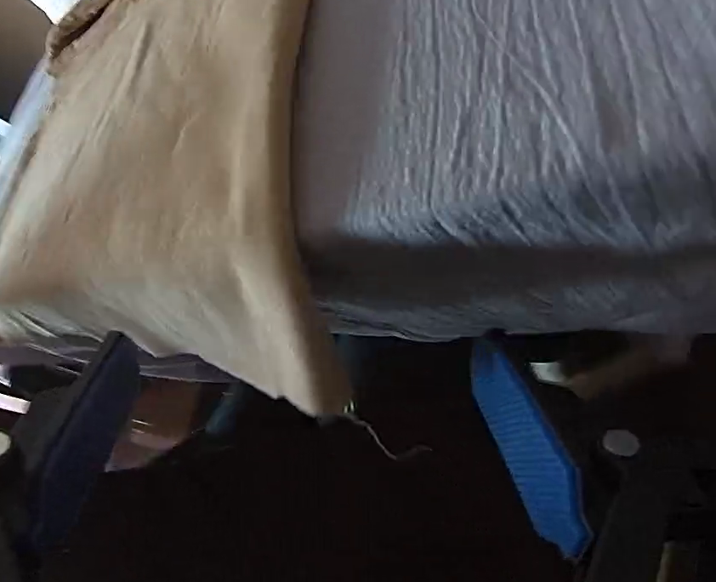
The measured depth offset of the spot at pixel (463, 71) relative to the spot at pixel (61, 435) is 0.033 m.
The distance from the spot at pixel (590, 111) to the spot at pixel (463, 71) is 0.036 m.
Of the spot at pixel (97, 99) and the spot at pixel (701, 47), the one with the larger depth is the spot at pixel (97, 99).
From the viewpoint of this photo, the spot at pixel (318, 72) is 0.150 m away.
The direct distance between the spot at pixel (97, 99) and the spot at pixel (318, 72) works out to 0.240 m.
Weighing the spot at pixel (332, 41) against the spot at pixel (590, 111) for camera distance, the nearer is the spot at pixel (590, 111).
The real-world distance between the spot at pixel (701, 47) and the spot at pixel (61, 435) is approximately 0.137 m.
